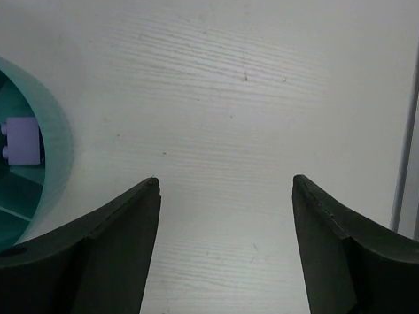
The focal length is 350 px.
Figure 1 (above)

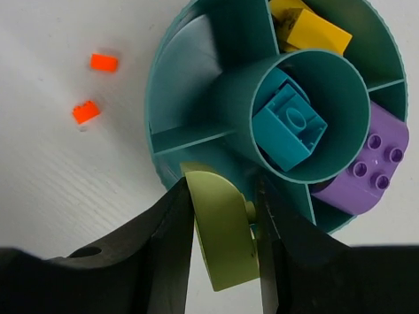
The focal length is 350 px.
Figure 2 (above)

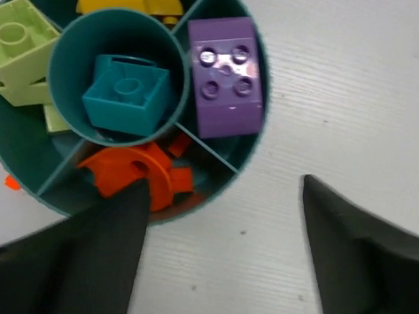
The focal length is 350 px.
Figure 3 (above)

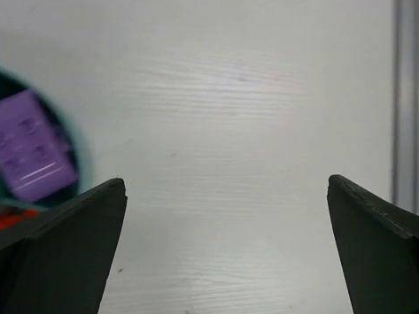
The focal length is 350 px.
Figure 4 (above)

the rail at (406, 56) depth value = 39.3 cm
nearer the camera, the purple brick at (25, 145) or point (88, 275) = point (88, 275)
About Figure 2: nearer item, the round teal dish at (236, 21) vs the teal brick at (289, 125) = the teal brick
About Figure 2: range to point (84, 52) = 24.2 cm
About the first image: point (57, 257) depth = 7.2 cm
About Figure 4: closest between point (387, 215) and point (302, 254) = point (387, 215)
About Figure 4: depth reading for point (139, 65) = 32.0 cm
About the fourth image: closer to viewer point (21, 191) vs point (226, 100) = point (21, 191)
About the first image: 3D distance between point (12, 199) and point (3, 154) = 4.5 cm
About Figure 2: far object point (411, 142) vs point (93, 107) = point (411, 142)
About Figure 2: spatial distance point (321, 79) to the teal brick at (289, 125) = 3.3 cm
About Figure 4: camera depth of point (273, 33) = 34.5 cm
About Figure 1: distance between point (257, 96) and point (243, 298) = 19.2 cm
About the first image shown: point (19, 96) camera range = 26.6 cm
